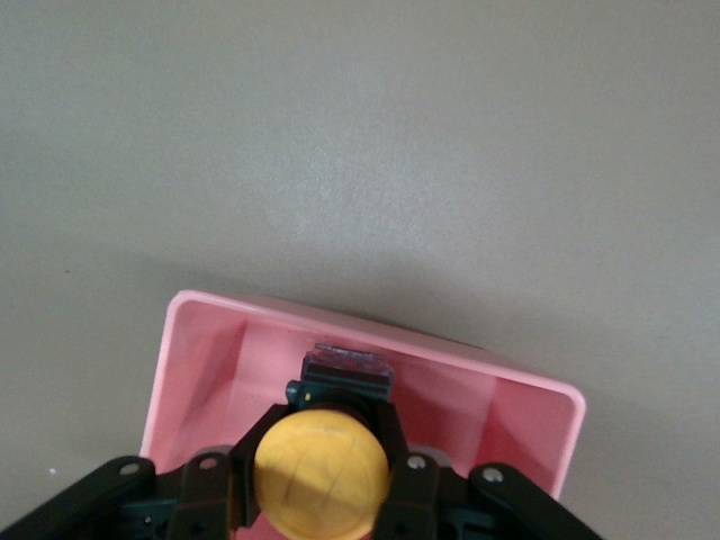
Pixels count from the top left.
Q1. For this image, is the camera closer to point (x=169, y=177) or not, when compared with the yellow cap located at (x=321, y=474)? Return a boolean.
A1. False

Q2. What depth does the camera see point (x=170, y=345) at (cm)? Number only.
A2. 14.8

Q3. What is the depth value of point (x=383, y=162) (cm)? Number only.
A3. 21.2

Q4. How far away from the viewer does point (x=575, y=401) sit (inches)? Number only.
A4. 5.9

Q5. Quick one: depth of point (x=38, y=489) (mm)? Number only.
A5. 230

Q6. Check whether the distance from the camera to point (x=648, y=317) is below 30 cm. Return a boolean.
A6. True

